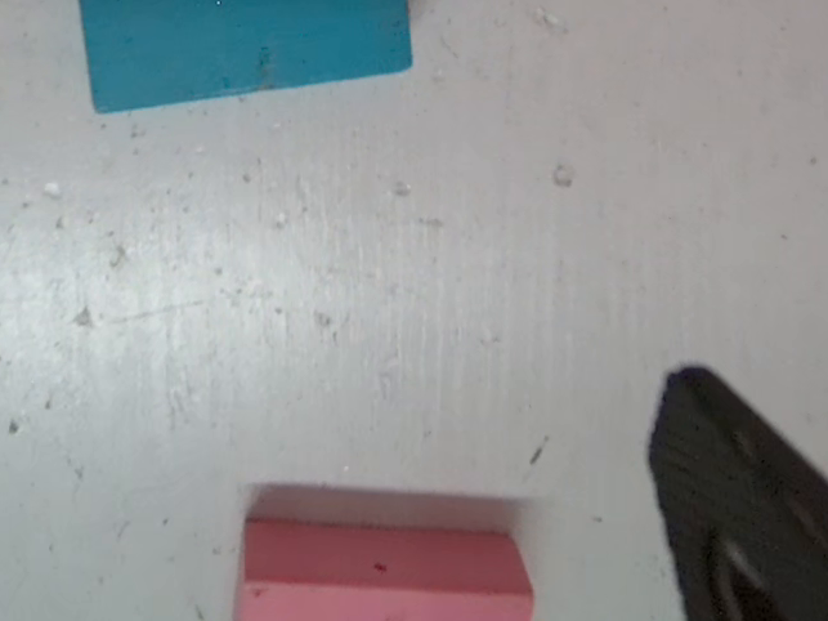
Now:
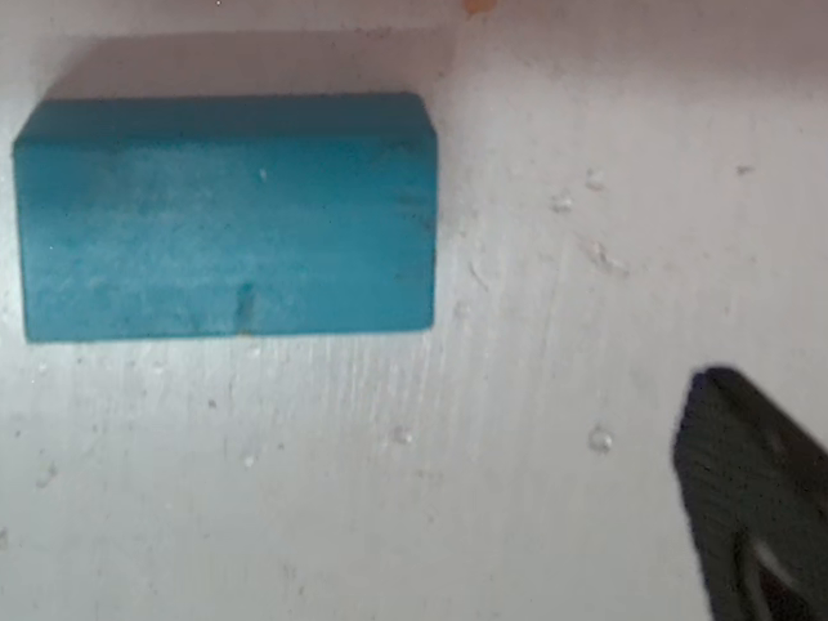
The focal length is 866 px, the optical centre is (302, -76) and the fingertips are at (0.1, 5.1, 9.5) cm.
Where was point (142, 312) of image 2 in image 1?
[184, 79]
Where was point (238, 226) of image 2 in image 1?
[252, 1]
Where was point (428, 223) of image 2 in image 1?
out of view
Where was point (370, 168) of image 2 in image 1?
out of view
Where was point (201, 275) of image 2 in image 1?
[227, 50]
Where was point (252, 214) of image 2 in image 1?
out of view
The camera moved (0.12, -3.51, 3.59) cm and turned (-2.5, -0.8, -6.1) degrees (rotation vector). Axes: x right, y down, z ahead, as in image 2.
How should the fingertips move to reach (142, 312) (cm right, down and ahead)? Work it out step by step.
Same point in image 1: (184, 79)
Lens distortion: small
With the camera's turn undone = (184, 79) rotated by (2.5, 0.8, 6.1) degrees = (183, 27)
Shift in y = 27 - 312 = -285 px
Pixels from centre = 27 - (-76) = 103 px
Depth = (focal length * move down - pixels from centre * move ahead) / shift = (866 * (-3.51) - 103 * 3.59) / (-285) = (-3039.66 - 369.77) / (-285) = -3409.43 / (-285) = 12.0 cm
Right of the camera ~ -2.2 cm
Down from the camera ~ 5.0 cm
From the fingertips = (right, down, depth) - fingertips = (-2.2, 5.0, 12.0) - (0.1, 5.1, 9.5) = (-2.3, -0.1, 2.5) cm
Between the fingers? no
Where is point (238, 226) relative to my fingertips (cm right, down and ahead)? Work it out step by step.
Same point in image 1: (252, 1)
Lens distortion: small
With the camera's turn undone = (252, 1) rotated by (2.5, 0.8, 6.1) degrees = (258, -42)
Shift in y = -42 - 226 = -268 px
Pixels from centre = -42 - (-76) = 34 px
Depth = (focal length * move down - pixels from centre * move ahead) / shift = (866 * (-3.51) - 34 * 3.59) / (-268) = (-3039.66 - 122.06) / (-268) = -3161.72 / (-268) = 11.8 cm
Right of the camera ~ -0.9 cm
Down from the camera ~ 3.8 cm
From the fingertips = (right, down, depth) - fingertips = (-0.9, 3.8, 11.8) - (0.1, 5.1, 9.5) = (-1.0, -1.3, 2.3) cm
Between the fingers? no
